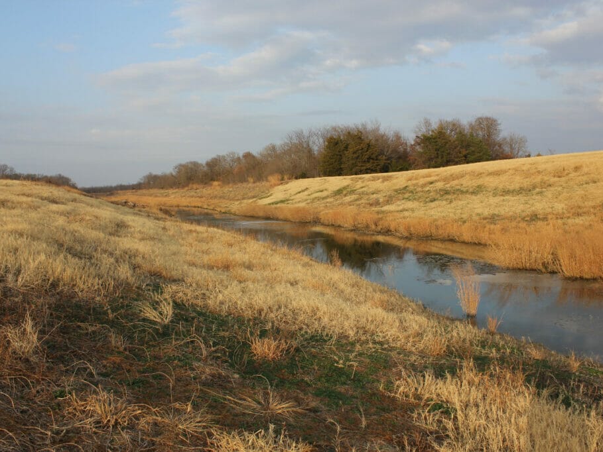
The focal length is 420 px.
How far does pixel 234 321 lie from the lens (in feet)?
18.9

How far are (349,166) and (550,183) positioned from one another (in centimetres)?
3428

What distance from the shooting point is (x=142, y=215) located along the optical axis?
85.1ft

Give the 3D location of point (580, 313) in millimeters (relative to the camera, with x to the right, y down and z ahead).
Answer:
(6428, 2006, 9600)

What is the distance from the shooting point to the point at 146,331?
495 cm

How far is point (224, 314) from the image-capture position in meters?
6.05

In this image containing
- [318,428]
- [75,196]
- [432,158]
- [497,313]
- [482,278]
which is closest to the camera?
[318,428]

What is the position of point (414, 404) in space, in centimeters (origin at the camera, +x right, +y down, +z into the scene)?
(107, 170, 398)

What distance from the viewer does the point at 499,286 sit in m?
12.2

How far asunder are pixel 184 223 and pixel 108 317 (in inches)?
786

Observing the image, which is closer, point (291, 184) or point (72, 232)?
point (72, 232)

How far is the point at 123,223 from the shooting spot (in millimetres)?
16220

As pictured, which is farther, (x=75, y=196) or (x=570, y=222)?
(x=75, y=196)

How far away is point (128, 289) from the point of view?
6.27m

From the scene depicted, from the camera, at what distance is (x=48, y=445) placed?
9.27ft

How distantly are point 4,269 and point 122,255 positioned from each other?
3298 mm

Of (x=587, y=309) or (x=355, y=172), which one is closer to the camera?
(x=587, y=309)

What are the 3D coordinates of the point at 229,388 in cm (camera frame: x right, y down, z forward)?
(-67, 153, 396)

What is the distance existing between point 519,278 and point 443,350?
29.9 feet

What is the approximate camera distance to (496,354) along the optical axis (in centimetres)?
571

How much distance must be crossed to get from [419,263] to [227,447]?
1413 cm

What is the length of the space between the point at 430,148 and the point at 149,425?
5999 centimetres

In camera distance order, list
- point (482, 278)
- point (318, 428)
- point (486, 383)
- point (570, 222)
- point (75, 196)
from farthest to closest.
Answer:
point (75, 196), point (570, 222), point (482, 278), point (486, 383), point (318, 428)
